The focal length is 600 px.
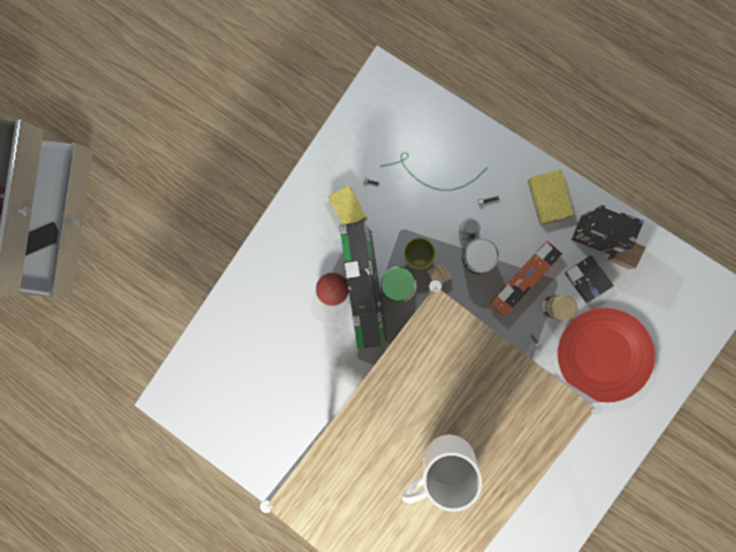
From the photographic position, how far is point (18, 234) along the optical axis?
1.785 metres

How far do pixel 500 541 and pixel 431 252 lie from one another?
2.247ft

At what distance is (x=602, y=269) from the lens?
4.416ft

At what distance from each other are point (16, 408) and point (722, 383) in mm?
2518

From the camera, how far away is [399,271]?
1298 mm

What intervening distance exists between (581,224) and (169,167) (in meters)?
1.522

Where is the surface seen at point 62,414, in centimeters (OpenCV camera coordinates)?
(-113.6, 51.6, 221.8)

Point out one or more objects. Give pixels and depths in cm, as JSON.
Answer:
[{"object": "cup", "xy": [419, 253], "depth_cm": 141.2}, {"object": "mug", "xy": [447, 475], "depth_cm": 83.4}, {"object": "sponge", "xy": [346, 206], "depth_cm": 139.9}]

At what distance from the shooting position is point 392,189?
1.429 metres

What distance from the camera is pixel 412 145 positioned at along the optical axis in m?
1.428

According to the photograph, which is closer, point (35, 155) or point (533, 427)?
point (533, 427)

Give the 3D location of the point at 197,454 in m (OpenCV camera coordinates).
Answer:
(-0.619, 0.648, 2.161)

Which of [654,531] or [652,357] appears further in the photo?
[654,531]

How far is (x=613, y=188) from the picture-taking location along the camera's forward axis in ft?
6.706

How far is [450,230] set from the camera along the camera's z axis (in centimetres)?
141.1

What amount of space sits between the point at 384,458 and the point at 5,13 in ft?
7.860

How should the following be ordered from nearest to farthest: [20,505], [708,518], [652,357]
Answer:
[652,357], [708,518], [20,505]

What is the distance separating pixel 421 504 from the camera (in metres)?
0.841
